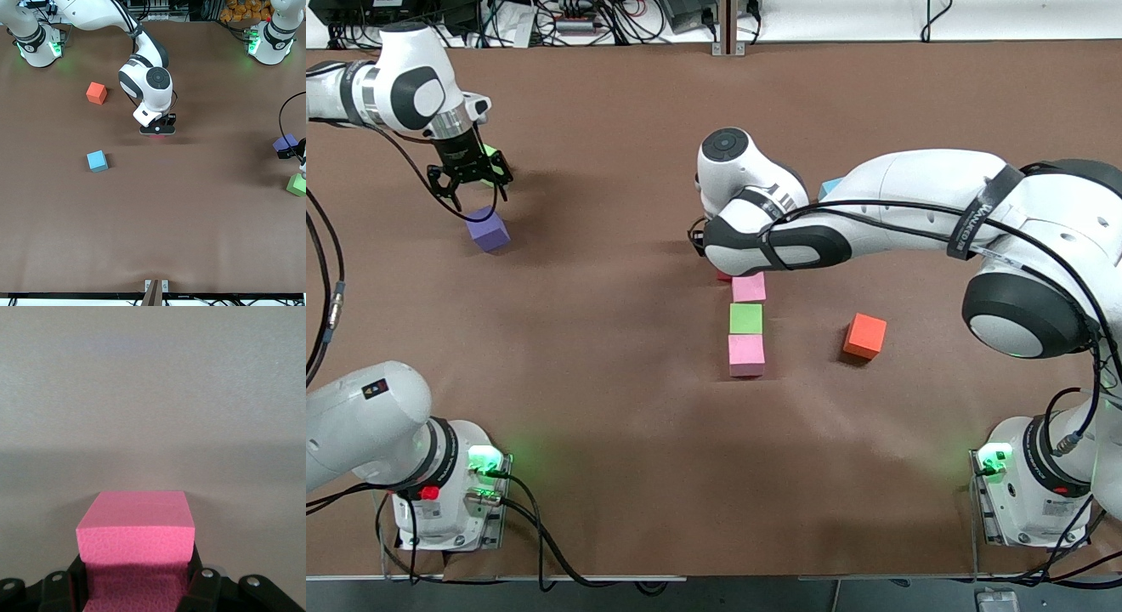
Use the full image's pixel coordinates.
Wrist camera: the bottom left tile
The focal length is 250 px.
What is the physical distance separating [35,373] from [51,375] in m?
0.011

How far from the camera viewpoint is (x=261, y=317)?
0.161 metres

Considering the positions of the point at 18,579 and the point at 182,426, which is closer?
the point at 18,579

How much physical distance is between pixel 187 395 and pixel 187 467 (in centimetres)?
5.0

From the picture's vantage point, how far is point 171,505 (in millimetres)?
144

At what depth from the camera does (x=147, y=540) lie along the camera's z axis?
119mm

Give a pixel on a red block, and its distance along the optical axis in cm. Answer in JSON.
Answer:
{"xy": [135, 526], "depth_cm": 11.7}

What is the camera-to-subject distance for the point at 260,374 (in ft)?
0.546

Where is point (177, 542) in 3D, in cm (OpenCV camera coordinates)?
(1.2, 4.0, 11.9)

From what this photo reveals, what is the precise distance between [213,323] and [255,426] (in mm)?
75

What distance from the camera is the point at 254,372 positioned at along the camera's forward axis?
6.55 inches

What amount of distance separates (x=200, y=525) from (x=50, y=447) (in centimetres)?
12.3

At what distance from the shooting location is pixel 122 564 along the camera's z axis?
12.1 cm

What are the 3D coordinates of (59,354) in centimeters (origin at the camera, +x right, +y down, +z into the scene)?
(-6.2, -6.9, 16.4)

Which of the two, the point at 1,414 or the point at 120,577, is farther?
the point at 1,414

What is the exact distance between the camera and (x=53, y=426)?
0.171 m

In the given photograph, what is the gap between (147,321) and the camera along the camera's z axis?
16.1 centimetres
